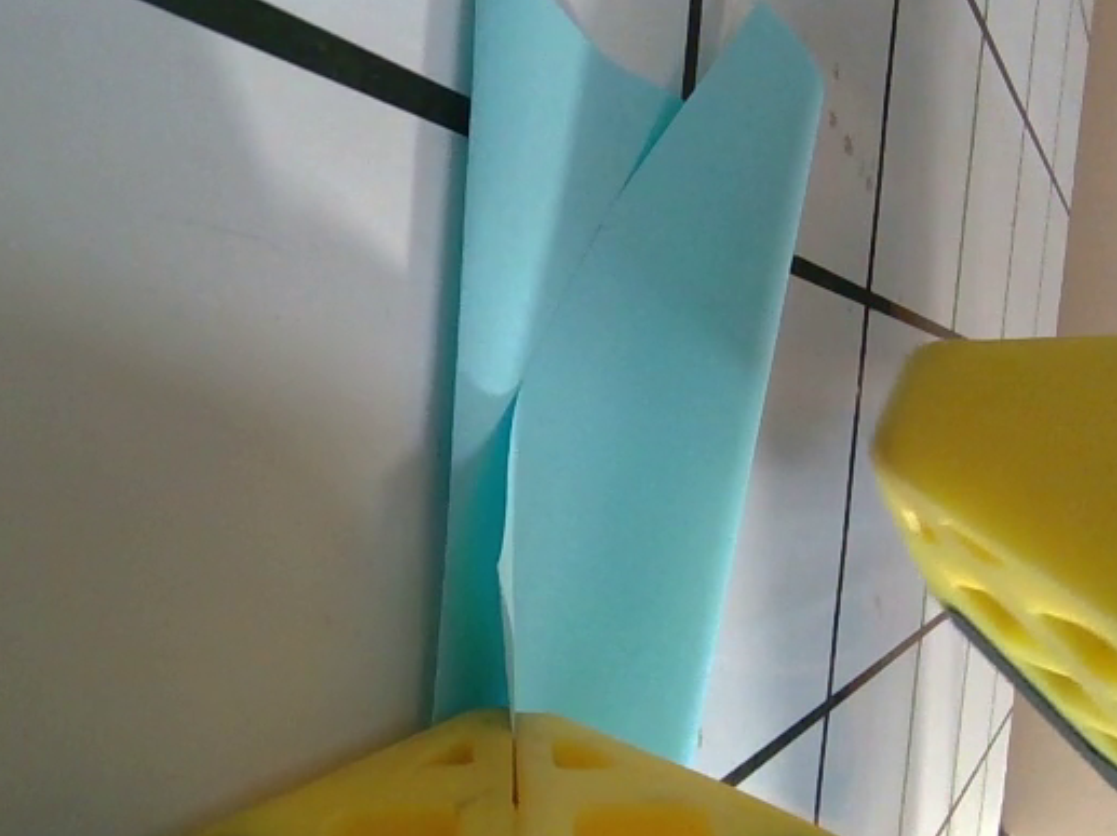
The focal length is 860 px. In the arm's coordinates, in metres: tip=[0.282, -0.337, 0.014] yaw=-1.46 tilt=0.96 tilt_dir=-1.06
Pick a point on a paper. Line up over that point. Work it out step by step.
Paper: pixel (631, 214)
Going straight down, the gripper lands at: (457, 739)
Gap right in the picture ≈ 0.027 m
Gap up in the picture ≈ 0.060 m
Picture right, in the arm's axes = (cos(yaw), sin(yaw)) = (cos(-1.46), sin(-1.46)) = (0.111, -0.994)
Picture up, in the arm's axes = (-sin(yaw), cos(yaw)) = (0.994, 0.111)
Move = gap right × picture right + gap up × picture up = 0.027 × (0.111, -0.994) + 0.060 × (0.994, 0.111) = (0.063, -0.020) m
Target = tip + move = (0.282, -0.337) + (0.063, -0.020) = (0.345, -0.357) m
Distance to move = √(0.063² + (-0.020)²) = 0.066 m
Lined up before the move (within 0.02 m)? 0.066 ≥ 0.02, so no
